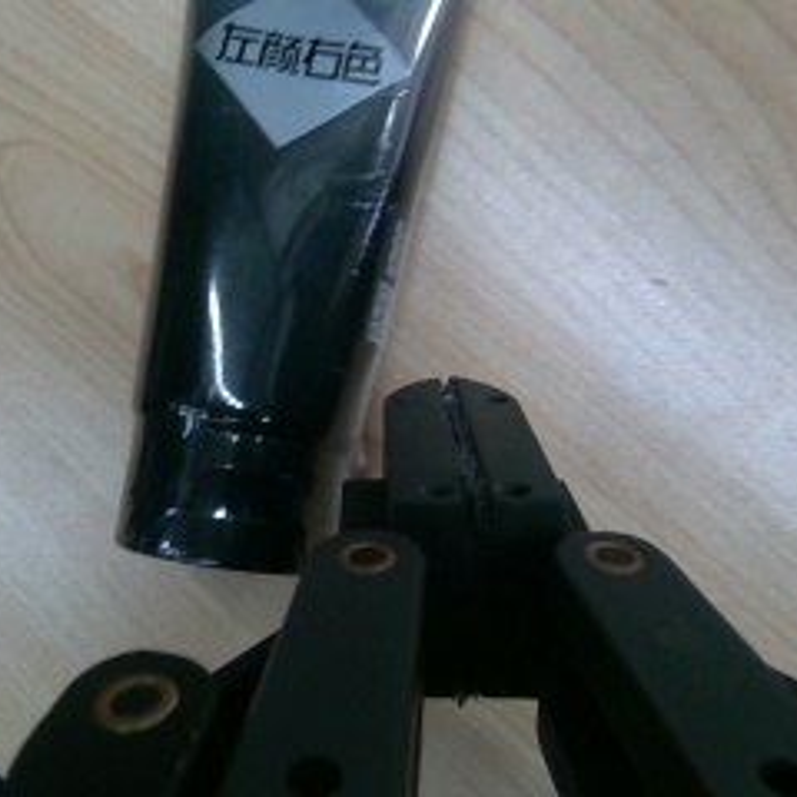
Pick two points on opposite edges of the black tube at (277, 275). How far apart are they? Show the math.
Actual span ≈ 4.1 cm
Endpoints: (162, 260), (392, 291)
Span in pixels = √((392 - 162)² + (291 - 260)²) = 232 px
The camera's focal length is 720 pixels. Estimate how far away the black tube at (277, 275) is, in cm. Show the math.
Depth = focal length · actual span / span in pixels = 720 · 4.1 / 232 = 12.7 cm
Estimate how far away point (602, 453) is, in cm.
14.4
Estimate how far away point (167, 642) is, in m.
0.15
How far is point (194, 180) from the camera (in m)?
0.13
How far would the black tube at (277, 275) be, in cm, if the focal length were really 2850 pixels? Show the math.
Depth = focal length · actual span / span in pixels = 2850 · 4.1 / 232 = 50.4 cm
